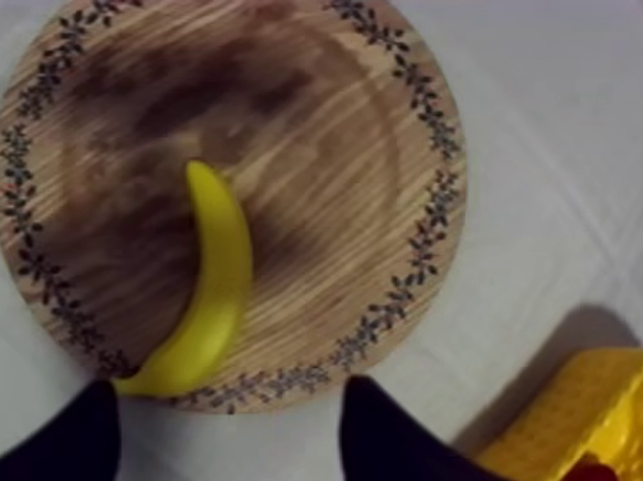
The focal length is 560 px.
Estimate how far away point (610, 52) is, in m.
0.36
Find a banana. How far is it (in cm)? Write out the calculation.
Location: (184, 361)
Edge pixels: (163, 395), (232, 193)
Span in pixels = sqrt((232 - 163)**2 + (395 - 193)**2) = 213 px
Actual span ~ 12.3 cm
Depth = focal length * actual span / span in pixels = 560 * 12.3 / 213 = 32.3 cm
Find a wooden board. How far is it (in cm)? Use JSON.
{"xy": [284, 89], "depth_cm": 33.6}
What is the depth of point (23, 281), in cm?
32.3
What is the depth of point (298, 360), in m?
0.34
